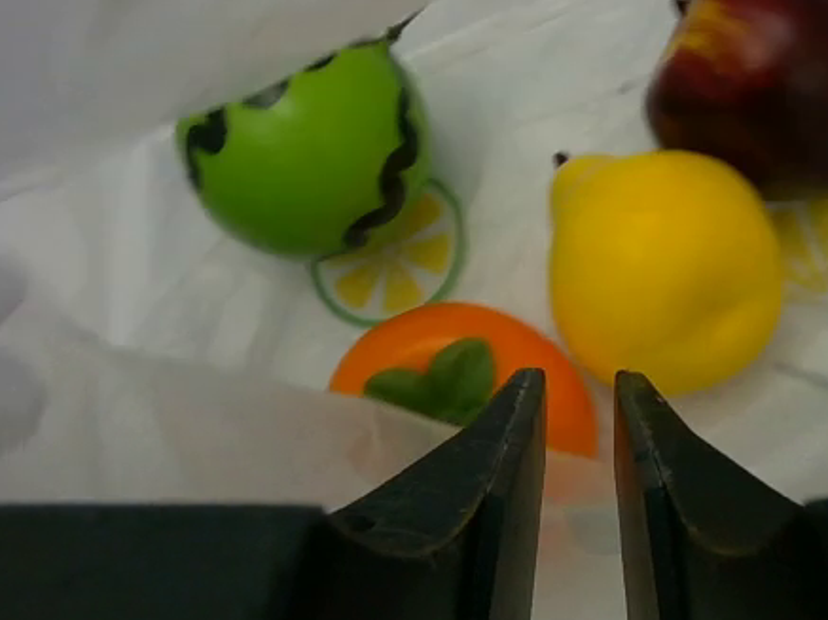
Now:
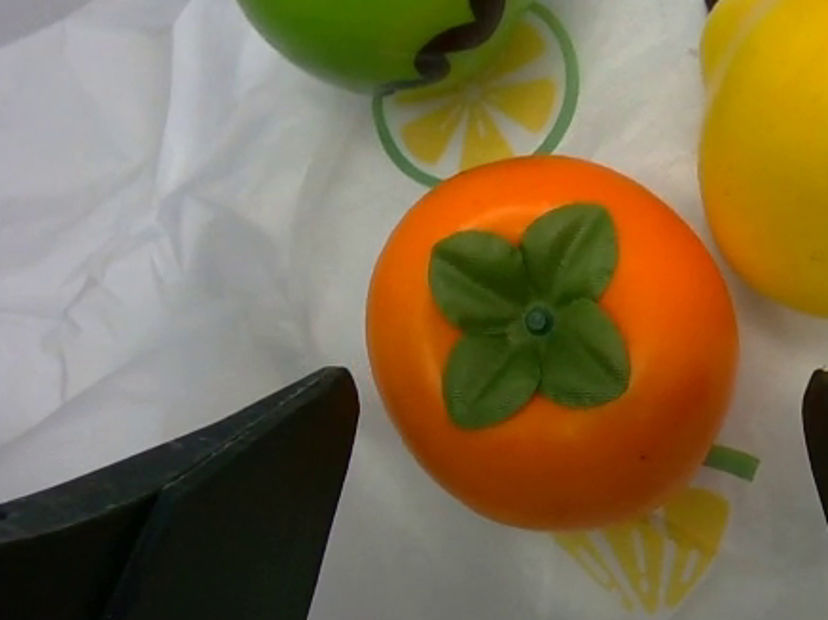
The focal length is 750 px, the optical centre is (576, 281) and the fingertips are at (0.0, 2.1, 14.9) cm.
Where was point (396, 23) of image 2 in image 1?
[325, 214]
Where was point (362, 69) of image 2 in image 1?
[302, 247]
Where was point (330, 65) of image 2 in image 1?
[276, 246]
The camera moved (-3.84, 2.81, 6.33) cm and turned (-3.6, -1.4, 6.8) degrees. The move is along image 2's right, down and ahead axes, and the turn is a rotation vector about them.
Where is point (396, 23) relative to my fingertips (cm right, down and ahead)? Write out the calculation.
Match in image 1: (325, 214)
Lens distortion: small
Without the rotation = (325, 214) rotated by (3.6, 1.4, -6.8) degrees = (335, 196)
Parallax in y = 196 − 23 = 173 px
Pixels from centre = 196 − 281 = -85 px
Depth = (focal length × move down − pixels from centre × move ahead) / parallax = (750 × 2.81 − (-85) × 6.33) / 173 = (2107.5 − (-538.05)) / 173 = 2645.55 / 173 = 15.3 cm
Right of the camera = (x − centre x) × depth / focal length = (396 − 576) × 15.3 / 750 = -3.7 cm
Down from the camera = (y − centre y) × depth / focal length = (23 − 281) × 15.3 / 750 = -5.3 cm
Offset = (right, down, depth) − fingertips = (-3.7, -5.3, 15.3) − (0.0, 2.1, 14.9) = (-3.7, -7.4, 0.4) cm
Between the fingers? no
